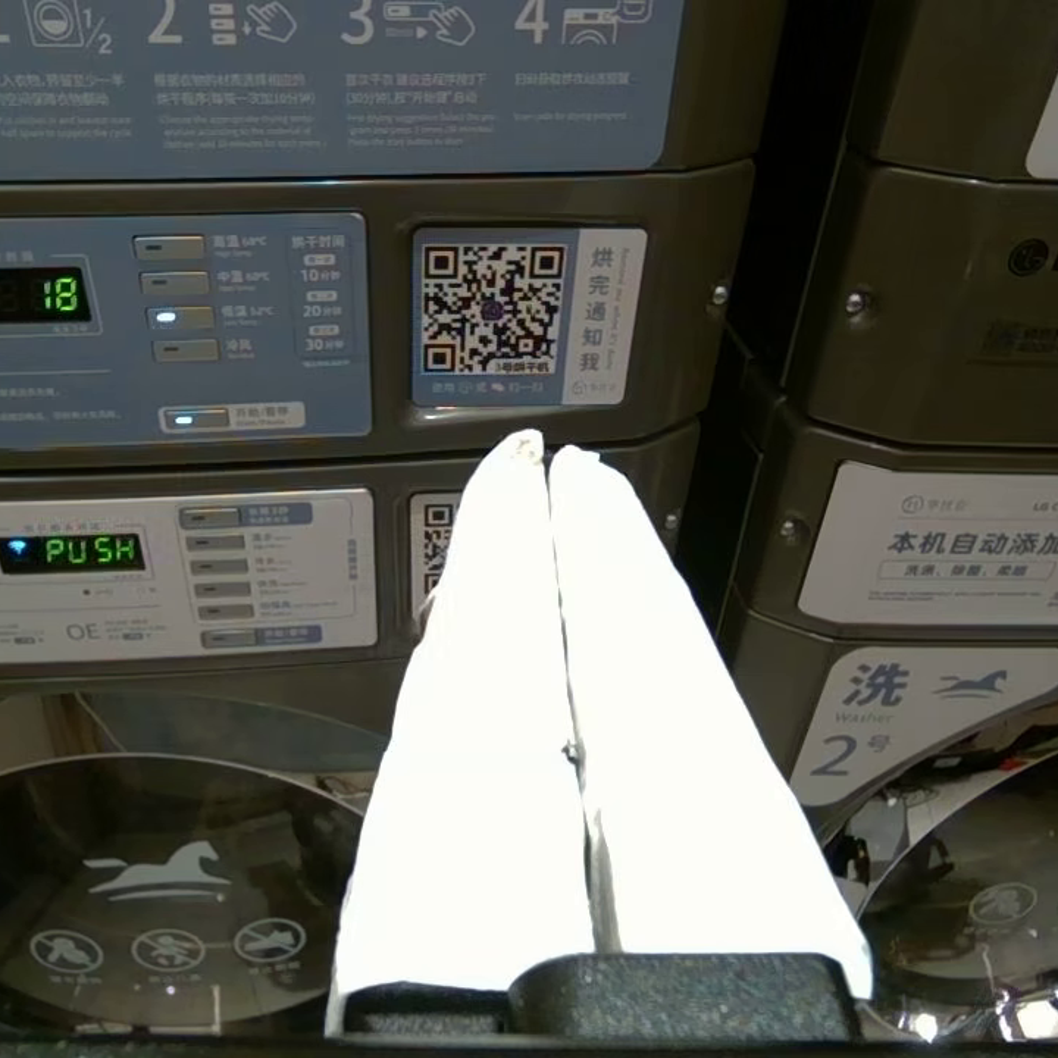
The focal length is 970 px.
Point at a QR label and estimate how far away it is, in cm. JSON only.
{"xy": [492, 291], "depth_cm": 41.2}
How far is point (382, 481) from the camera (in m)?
0.461
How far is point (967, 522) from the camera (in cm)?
50.4
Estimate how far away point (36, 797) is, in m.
0.604
